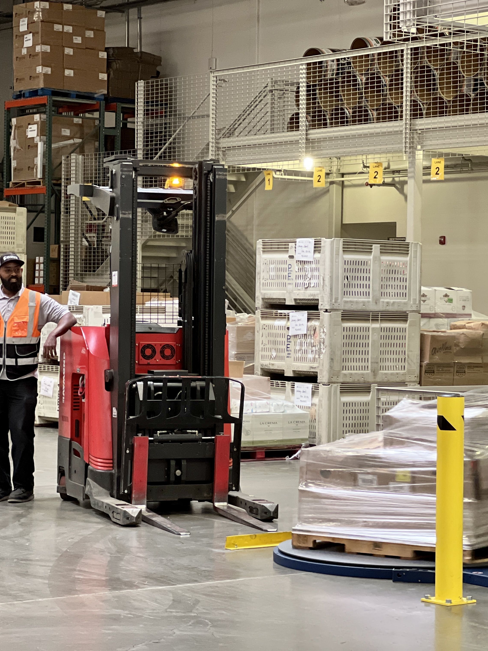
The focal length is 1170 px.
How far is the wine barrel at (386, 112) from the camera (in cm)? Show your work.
Opposite edges: (374, 113), (399, 113)
Actual span ~ 36.9 cm
Span in pixels = 399 - 374 = 25 px
Depth = focal length * actual span / span in pixels = 1170 * 36.9 / 25 = 1726.9 cm
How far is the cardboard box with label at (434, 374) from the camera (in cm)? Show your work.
Opposite edges: (419, 374), (453, 374)
Actual span ~ 35.4 cm
Span in pixels = 453 - 419 = 34 px
Depth = focal length * actual span / span in pixels = 1170 * 35.4 / 34 = 1218.2 cm
